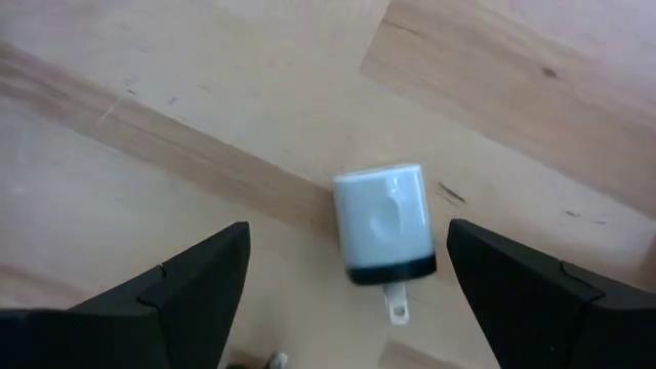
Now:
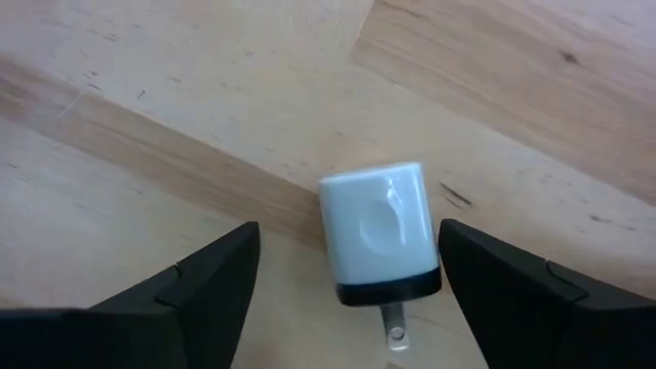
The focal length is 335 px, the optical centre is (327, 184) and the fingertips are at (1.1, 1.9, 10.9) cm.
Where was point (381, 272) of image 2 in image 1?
[384, 256]
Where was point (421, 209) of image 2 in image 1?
[421, 205]
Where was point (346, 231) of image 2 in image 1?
[356, 222]
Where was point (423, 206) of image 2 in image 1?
[423, 202]
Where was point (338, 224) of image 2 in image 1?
[351, 216]
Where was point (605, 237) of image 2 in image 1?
[581, 230]
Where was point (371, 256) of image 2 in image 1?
[376, 243]
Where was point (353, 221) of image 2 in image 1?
[362, 214]
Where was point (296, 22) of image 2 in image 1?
[312, 37]
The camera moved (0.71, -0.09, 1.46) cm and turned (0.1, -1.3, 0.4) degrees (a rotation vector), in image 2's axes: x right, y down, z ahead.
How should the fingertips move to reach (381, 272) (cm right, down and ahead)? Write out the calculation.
In image 1: (384, 256)
Lens distortion: small
Without the rotation = (384, 256) rotated by (-0.1, 1.3, -0.4) degrees = (392, 256)
Shift in y = 256 - 272 = -16 px
Pixels from centre = 256 - 184 = 72 px
Depth = (focal length * move down - pixels from centre * move ahead) / shift = (335 * (-0.09) - 72 * 1.46) / (-16) = (-30.15 - 105.12) / (-16) = -135.27 / (-16) = 8.5 cm
Right of the camera = (x - centre x) * depth / focal length = (381 - 327) * 8.5 / 335 = 1.4 cm
Down from the camera = (y - centre y) * depth / focal length = (272 - 184) * 8.5 / 335 = 2.2 cm
Offset = (right, down, depth) - fingertips = (1.4, 2.2, 8.5) - (1.1, 1.9, 10.9) = (0.3, 0.3, -2.4) cm
Between the fingers? yes
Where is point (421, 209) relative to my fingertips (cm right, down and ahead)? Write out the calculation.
In image 1: (421, 205)
Lens distortion: small
Without the rotation = (421, 205) rotated by (-0.1, 1.3, -0.4) degrees = (429, 205)
Shift in x = 429 - 421 = 8 px, too small to triangulate
Estimated depth ≈ 9.2 cm
Right of the camera = (x - centre x) * depth / focal length = (421 - 327) * 9.2 / 335 = 2.6 cm
Down from the camera = (y - centre y) * depth / focal length = (209 - 184) * 9.2 / 335 = 0.7 cm
Offset = (right, down, depth) - fingertips = (2.6, 0.7, 9.2) - (1.1, 1.9, 10.9) = (1.5, -1.2, -1.7) cm
Between the fingers? maybe
